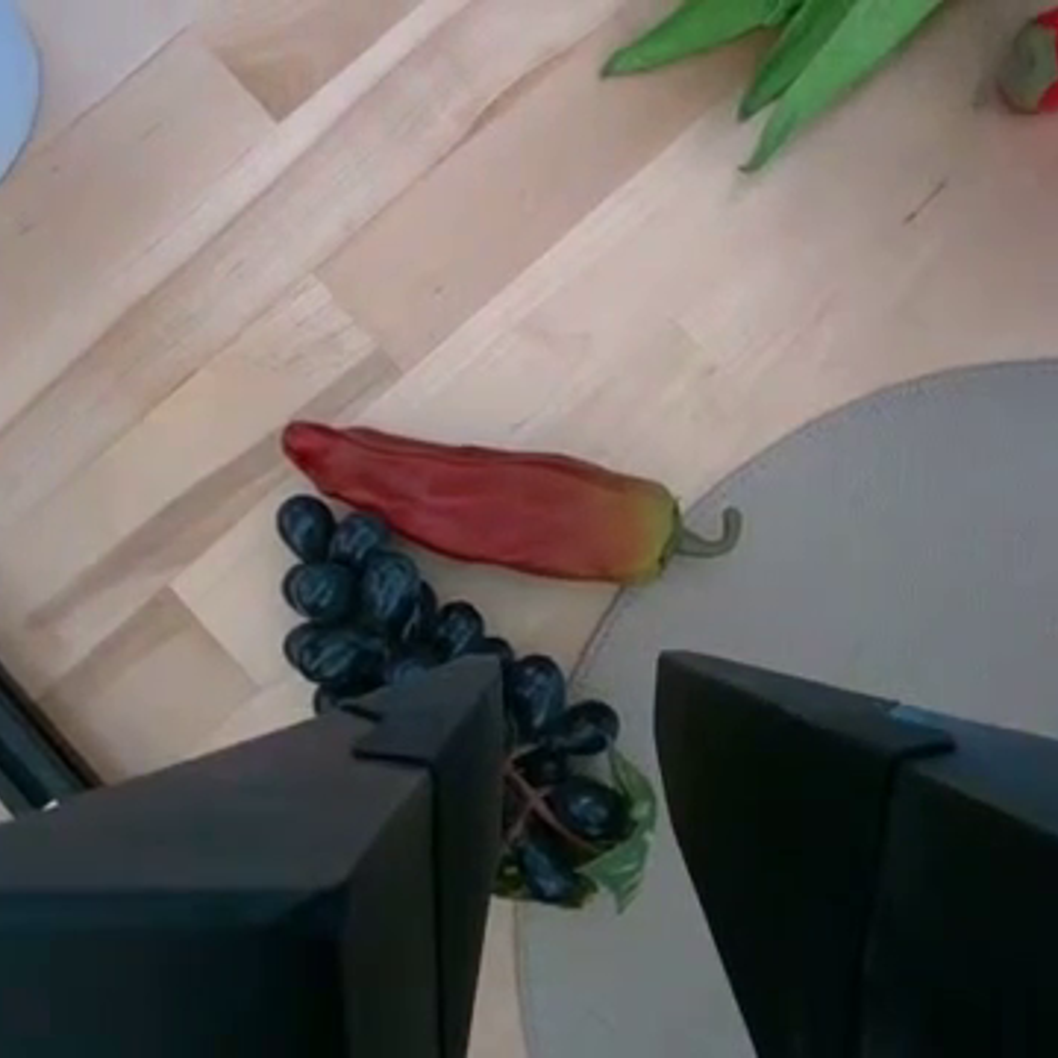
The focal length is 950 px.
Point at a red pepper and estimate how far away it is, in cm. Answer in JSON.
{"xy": [536, 512], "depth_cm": 29.2}
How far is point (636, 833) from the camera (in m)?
0.283
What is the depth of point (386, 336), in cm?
32.2
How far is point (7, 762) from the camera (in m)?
0.288
